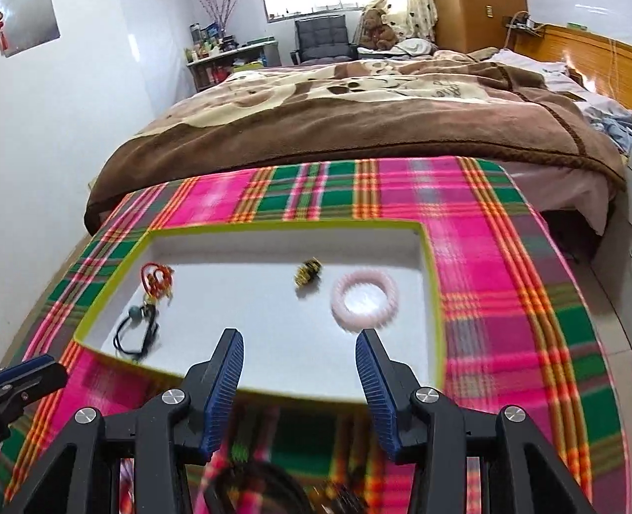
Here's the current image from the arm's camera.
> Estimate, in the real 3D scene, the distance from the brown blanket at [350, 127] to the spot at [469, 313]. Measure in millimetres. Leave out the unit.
608
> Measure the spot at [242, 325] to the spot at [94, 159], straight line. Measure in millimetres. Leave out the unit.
1724
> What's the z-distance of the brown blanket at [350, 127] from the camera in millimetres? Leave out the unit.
698
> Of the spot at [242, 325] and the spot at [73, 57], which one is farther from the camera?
spot at [73, 57]
